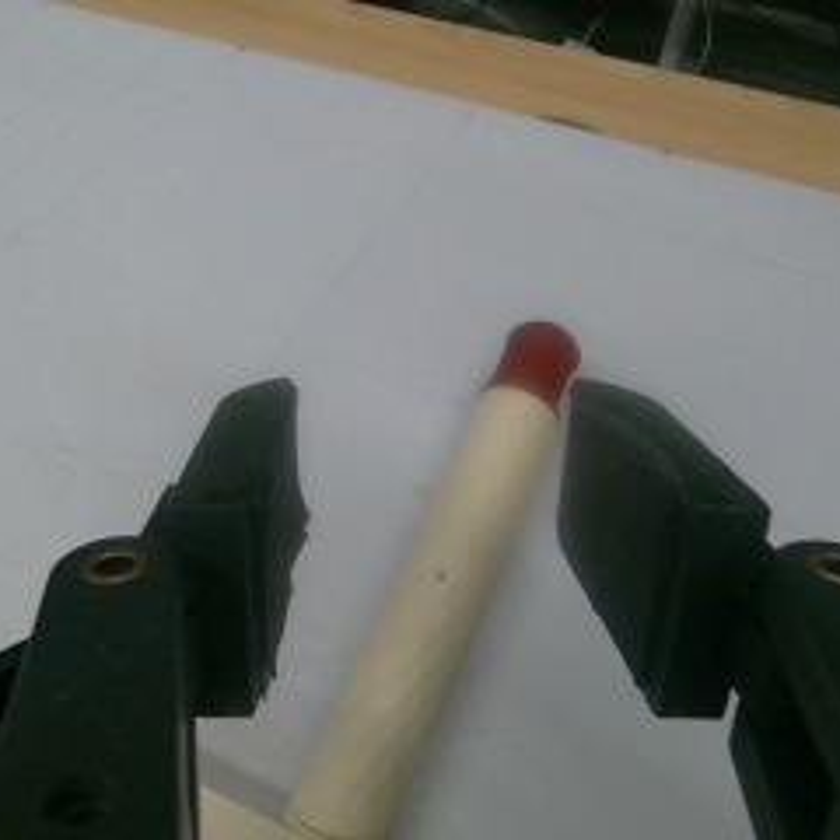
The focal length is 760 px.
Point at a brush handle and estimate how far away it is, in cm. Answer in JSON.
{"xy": [351, 785], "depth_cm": 14.4}
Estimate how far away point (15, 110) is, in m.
0.331
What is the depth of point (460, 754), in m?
0.167
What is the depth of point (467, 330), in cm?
24.3
